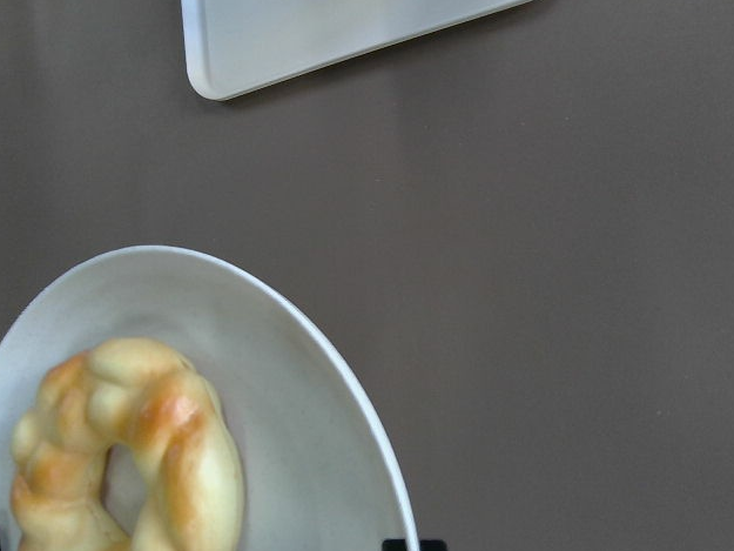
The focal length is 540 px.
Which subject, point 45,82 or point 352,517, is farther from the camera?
point 45,82

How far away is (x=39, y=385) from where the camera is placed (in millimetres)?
211

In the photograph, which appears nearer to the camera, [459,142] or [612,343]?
[612,343]

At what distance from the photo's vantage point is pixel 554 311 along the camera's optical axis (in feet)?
1.12

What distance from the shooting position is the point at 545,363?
342mm

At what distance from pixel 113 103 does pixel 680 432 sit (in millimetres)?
522

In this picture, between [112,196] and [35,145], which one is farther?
[35,145]

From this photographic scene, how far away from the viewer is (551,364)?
34.1 centimetres

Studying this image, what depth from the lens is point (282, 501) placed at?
183mm

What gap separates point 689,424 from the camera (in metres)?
0.31

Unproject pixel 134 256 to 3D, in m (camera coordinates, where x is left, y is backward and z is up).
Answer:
(0.083, -0.194, 0.007)

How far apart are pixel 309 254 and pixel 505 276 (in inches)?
5.81

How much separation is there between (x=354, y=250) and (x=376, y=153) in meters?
0.07

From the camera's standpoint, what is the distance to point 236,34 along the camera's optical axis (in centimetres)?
45.1

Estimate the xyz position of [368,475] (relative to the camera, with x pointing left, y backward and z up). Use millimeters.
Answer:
(0, -167, -62)

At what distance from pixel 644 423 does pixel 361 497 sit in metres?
0.22

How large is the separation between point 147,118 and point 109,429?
371 mm

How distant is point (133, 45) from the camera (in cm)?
49.8

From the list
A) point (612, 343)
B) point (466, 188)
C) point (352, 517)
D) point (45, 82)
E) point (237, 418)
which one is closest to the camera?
point (352, 517)

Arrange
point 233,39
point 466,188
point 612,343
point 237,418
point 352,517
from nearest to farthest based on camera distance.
point 352,517 → point 237,418 → point 612,343 → point 466,188 → point 233,39

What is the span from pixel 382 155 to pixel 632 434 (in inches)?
9.57

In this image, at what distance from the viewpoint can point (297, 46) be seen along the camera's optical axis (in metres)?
0.42

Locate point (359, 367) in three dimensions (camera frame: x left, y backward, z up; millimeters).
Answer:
(5, -393, -66)
